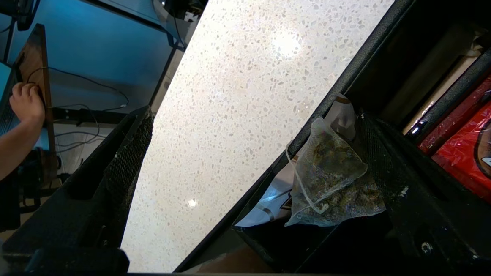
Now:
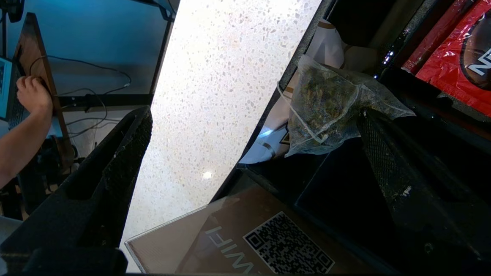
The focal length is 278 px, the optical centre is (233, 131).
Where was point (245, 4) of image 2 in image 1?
[256, 52]
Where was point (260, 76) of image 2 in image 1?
[263, 125]
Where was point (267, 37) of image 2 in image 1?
[274, 88]
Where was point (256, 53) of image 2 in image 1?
[261, 102]
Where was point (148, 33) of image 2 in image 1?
[152, 56]
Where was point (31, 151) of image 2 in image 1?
[13, 161]
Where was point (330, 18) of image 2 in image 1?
[347, 93]
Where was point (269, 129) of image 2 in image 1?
[273, 195]
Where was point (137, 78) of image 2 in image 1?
[134, 99]
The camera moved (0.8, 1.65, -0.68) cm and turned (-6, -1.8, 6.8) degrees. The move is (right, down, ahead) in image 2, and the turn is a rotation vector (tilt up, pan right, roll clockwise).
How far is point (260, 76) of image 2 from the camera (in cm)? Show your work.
Match in image 1: (263, 125)
Lens distortion: small
Without the rotation = (263, 125) rotated by (6, 1.8, -6.8) degrees = (269, 92)
Shift in y = 92 - 76 = 16 px
Pixels from centre = 92 - 131 = -39 px
Depth = (focal length * move down - pixels from centre * move ahead) / shift = (278 * 1.65 - (-39) * (-0.68)) / 16 = (458.7 - 26.52) / 16 = 432.18 / 16 = 27.0 cm
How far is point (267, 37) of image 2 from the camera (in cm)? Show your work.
Match in image 1: (274, 88)
Lens distortion: small
Without the rotation = (274, 88) rotated by (6, 1.8, -6.8) degrees = (277, 52)
Shift in y = 52 - 37 = 15 px
Pixels from centre = 52 - 131 = -79 px
Depth = (focal length * move down - pixels from centre * move ahead) / shift = (278 * 1.65 - (-79) * (-0.68)) / 15 = (458.7 - 53.72) / 15 = 404.98 / 15 = 27.0 cm
